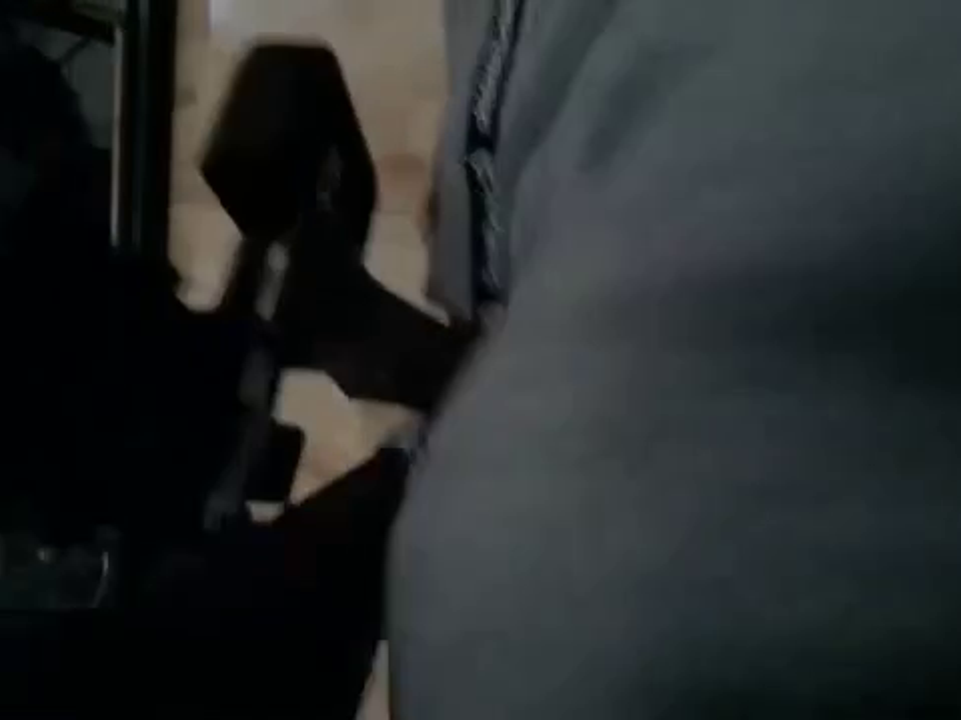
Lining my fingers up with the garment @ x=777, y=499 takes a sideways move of 9 millimeters to the right.
